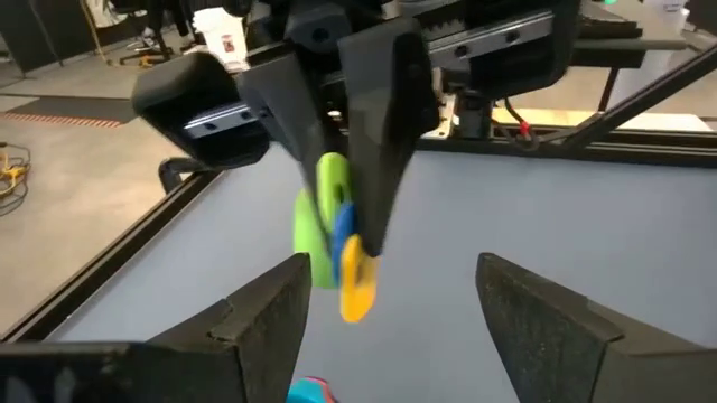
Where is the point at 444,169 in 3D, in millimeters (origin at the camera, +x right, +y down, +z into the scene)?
(122, -53, 541)

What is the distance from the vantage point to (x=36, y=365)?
3.5cm

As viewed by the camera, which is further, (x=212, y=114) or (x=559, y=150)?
(x=559, y=150)

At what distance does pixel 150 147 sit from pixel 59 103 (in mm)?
1932

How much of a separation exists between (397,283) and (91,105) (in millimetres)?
4533

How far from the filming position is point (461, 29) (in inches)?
5.60

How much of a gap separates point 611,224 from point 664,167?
0.601 feet

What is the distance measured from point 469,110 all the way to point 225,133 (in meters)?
0.442

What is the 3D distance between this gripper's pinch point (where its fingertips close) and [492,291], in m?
0.029

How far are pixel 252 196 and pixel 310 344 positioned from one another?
0.866ft

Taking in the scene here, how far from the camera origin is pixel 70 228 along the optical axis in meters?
2.046

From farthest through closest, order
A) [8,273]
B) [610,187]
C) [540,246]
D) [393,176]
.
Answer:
[8,273], [610,187], [540,246], [393,176]

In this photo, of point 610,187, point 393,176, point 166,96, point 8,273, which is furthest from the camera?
point 8,273

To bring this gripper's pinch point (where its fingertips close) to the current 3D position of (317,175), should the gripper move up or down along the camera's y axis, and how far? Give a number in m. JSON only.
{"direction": "up", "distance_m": 0.030}

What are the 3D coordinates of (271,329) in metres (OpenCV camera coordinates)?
(-0.018, 0.025, 0.073)

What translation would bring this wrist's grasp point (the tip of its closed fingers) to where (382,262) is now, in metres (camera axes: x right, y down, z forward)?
(0.012, 0.043, 0.281)

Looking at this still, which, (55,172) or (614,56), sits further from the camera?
(55,172)

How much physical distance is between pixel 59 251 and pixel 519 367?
96.38 inches

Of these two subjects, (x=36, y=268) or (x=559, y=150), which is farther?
(x=36, y=268)

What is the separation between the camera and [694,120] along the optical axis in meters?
0.607

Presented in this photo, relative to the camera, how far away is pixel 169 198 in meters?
0.496

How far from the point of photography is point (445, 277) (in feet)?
1.202

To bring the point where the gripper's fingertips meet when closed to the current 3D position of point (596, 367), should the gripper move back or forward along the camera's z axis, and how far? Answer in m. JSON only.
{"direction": "back", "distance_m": 0.050}

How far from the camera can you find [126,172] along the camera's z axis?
252.7cm

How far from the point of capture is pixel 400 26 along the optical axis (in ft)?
0.401

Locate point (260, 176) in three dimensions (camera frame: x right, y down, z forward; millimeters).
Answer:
(-156, -44, 557)

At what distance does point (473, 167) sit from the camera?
0.539 meters
